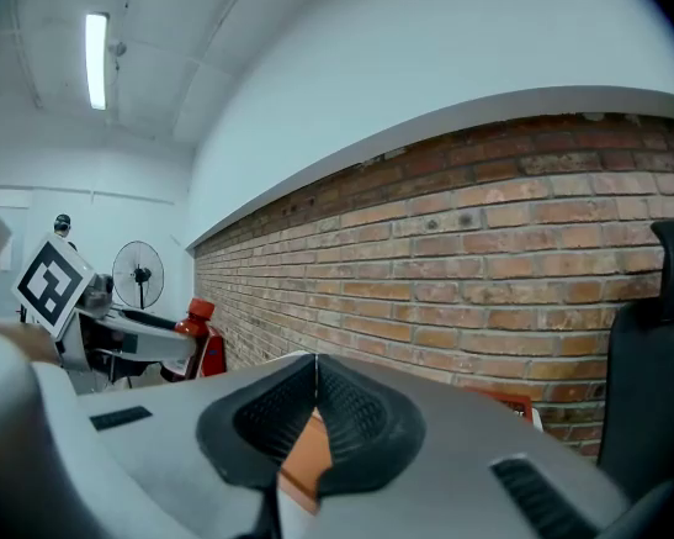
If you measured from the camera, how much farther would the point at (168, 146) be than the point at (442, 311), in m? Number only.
1.42
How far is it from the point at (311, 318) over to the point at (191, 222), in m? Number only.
2.06
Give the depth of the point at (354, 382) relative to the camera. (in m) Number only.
0.08
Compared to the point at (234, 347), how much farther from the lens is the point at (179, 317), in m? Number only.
0.83
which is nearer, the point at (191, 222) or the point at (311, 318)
point at (311, 318)
